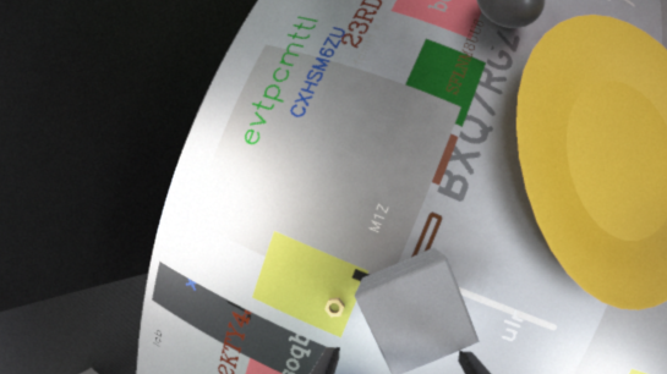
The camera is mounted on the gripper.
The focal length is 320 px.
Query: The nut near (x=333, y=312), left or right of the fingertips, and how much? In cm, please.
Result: left by 3.5
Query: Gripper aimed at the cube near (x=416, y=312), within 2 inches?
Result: Yes.
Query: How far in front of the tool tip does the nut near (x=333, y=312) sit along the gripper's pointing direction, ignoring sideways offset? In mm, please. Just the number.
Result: 43
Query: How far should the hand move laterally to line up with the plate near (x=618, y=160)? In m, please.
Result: right by 0.145
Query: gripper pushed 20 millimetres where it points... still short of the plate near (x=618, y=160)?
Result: Yes.
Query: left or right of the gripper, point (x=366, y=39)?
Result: left
